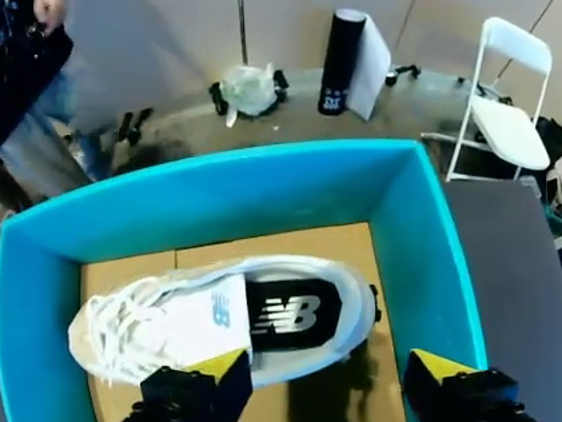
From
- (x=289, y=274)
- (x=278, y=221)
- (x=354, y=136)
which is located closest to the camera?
(x=289, y=274)

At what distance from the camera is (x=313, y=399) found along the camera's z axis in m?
0.221

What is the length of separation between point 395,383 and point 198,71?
4.836 feet

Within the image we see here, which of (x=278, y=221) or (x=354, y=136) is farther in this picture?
(x=354, y=136)

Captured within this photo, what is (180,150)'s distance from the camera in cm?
133.9

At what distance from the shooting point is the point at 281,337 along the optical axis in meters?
0.212

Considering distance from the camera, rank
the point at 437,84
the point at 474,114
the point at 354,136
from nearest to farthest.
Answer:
the point at 474,114, the point at 354,136, the point at 437,84

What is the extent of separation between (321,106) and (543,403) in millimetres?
1451

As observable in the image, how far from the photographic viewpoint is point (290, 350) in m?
0.200

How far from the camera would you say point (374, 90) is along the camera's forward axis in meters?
1.178

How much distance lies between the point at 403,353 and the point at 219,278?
0.586 feet

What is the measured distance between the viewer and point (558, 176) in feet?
2.893

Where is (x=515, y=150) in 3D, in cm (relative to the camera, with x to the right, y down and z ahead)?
(86.5, -27.3, 77.6)

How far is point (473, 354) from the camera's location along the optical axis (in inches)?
4.65

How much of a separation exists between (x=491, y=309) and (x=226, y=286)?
0.303 m

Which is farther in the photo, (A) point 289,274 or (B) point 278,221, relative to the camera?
(B) point 278,221

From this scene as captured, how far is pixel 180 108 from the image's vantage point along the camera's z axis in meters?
1.461

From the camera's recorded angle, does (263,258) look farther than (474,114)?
No

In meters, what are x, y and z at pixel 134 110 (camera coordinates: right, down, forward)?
(-0.852, -0.590, 1.381)

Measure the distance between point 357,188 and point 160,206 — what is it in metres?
0.157

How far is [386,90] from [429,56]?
1.207 feet

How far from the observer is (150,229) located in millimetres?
236

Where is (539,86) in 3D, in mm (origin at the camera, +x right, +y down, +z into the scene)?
(1627, -940, 1132)
